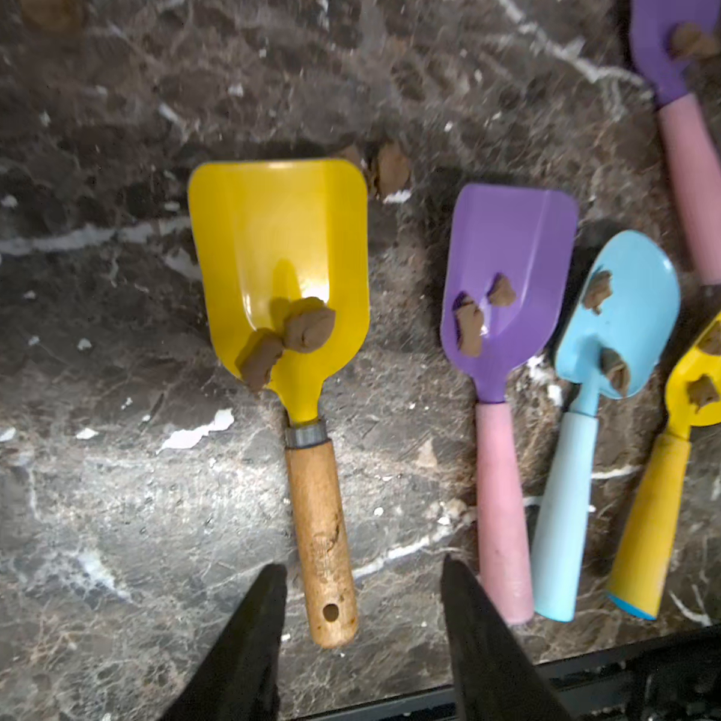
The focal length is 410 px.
Which half of the picture would contain the purple pointed hand trowel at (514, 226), left or right, after a flip that keeps the left and right edges where they are?
1: right 2: left
1
If the robot shifts sideways to the camera's left, does it go toward or away from the purple pointed hand trowel?
1: away from 2: toward
1
If you scatter-plot the objects' pixel coordinates on matplotlib's default y-up axes without inverting them, which of the purple pointed hand trowel or the brown wooden handle is plotted higher?
1: the brown wooden handle 2: the purple pointed hand trowel
1
